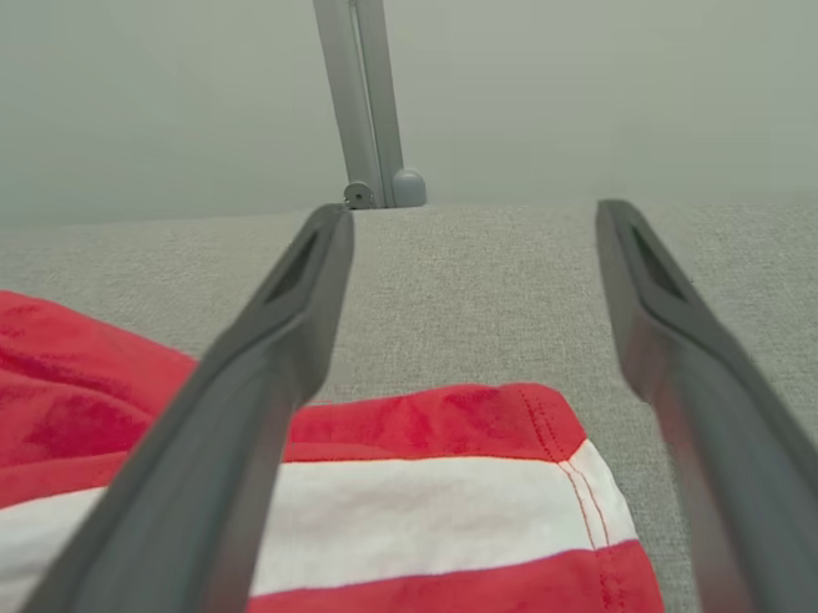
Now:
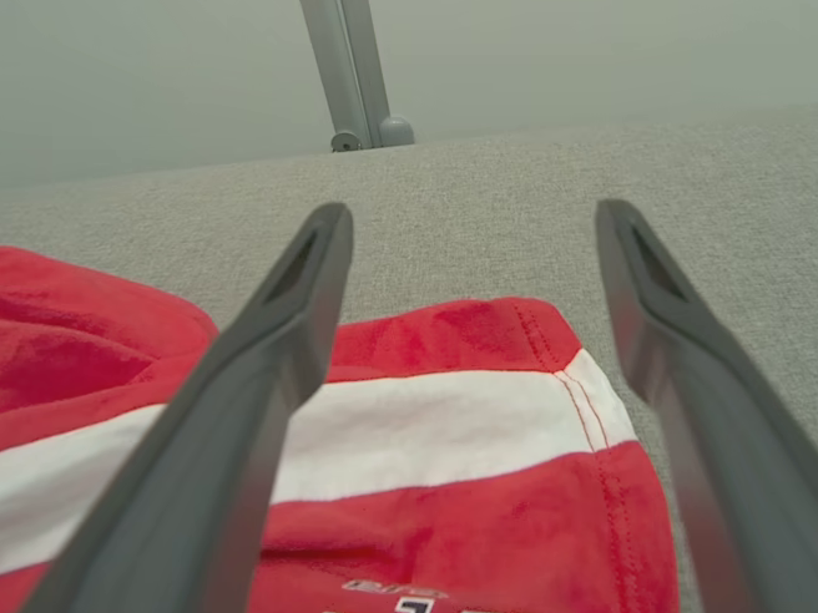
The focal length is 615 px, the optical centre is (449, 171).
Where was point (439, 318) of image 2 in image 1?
[448, 400]
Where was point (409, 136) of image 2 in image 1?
[422, 191]
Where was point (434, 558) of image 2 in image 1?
out of view
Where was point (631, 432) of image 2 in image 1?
[632, 530]
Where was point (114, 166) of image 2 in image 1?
[129, 203]
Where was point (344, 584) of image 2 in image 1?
out of view
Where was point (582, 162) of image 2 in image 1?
[592, 239]
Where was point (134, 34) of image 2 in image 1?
[160, 78]
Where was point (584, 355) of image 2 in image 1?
[588, 446]
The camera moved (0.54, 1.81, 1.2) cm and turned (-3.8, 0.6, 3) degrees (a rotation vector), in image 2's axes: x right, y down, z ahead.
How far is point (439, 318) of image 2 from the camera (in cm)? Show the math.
Match in image 1: (448, 400)
Lens distortion: small
With the camera's turn undone = (448, 400) rotated by (3.8, -0.6, -3) degrees = (452, 355)
Shift in y = 355 - 318 = 37 px
Pixels from centre = 355 - 171 = 184 px
Depth = (focal length × move down - pixels from centre × move ahead) / shift = (615 × 1.81 - 184 × 1.2) / 37 = (1113.15 - 220.8) / 37 = 892.35 / 37 = 24.1 cm
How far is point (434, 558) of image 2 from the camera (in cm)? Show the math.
Match in image 1: out of view, so can't triangulate
Depth ≈ 17.1 cm
